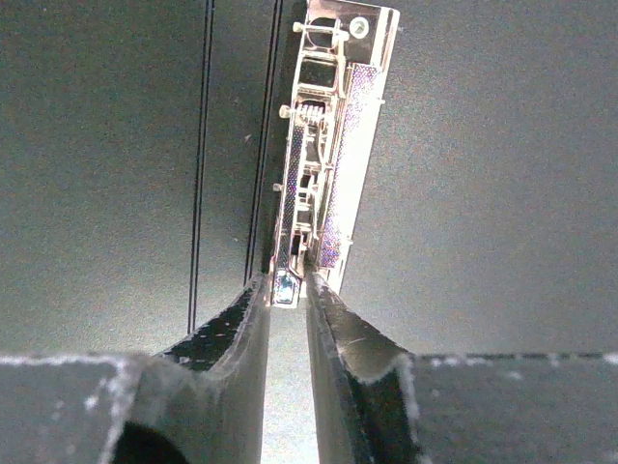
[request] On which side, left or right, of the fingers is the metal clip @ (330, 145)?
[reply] I'd say right.
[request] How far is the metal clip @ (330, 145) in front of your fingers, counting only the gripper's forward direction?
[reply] About 28 millimeters.
